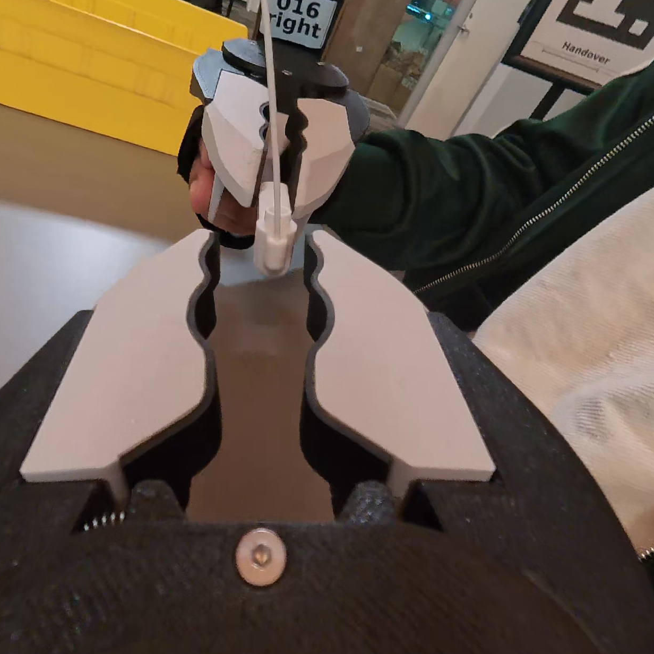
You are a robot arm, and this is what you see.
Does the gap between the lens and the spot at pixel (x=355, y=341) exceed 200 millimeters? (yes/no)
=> no
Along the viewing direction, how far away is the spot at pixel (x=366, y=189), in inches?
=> 13.3 inches, roughly.
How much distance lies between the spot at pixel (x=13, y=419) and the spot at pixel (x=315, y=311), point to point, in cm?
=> 6.5 centimeters or so.
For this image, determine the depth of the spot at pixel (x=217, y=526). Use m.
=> About 0.056 meters.
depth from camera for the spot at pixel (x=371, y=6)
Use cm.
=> Maybe 365.4 centimeters.
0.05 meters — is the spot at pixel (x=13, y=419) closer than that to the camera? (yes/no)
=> no
